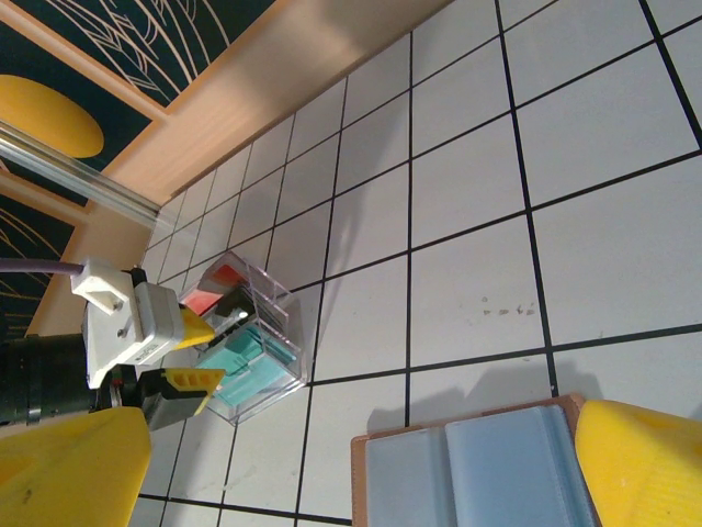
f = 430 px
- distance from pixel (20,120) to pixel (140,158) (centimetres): 19.5
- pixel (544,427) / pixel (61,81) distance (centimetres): 79.0
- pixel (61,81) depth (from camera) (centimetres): 66.0
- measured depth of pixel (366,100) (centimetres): 50.5
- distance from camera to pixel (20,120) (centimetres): 73.6
